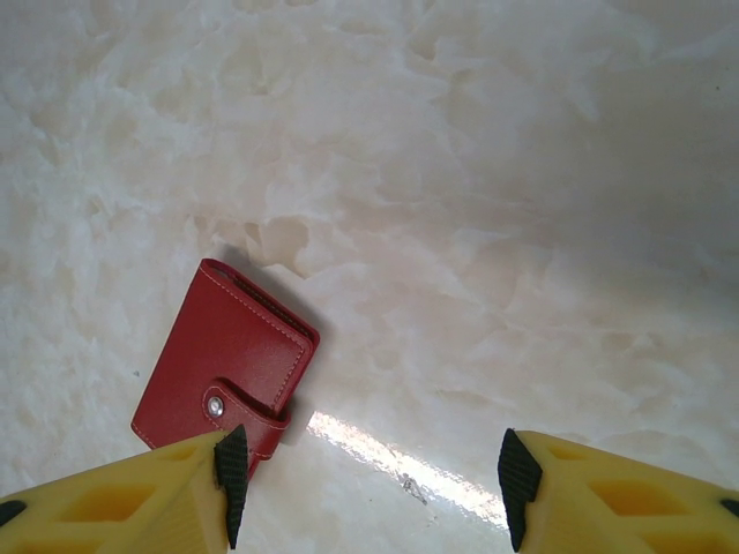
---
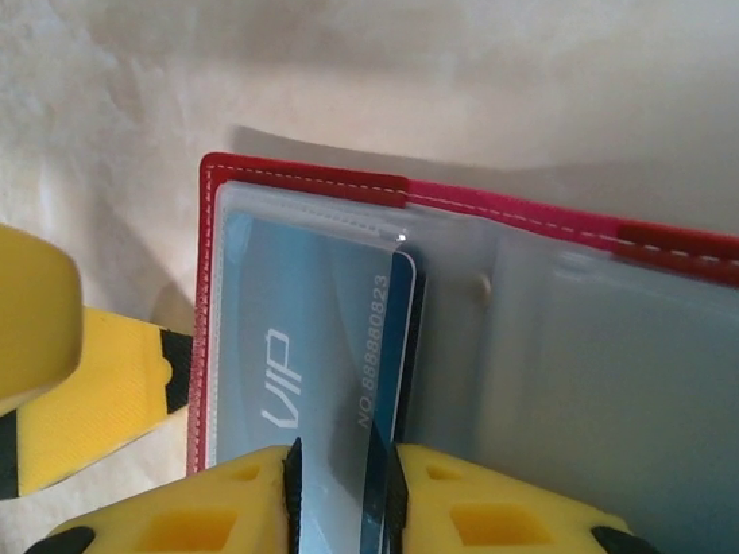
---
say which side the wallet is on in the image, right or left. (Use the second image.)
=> Right
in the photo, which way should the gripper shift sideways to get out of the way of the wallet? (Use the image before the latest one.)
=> Right
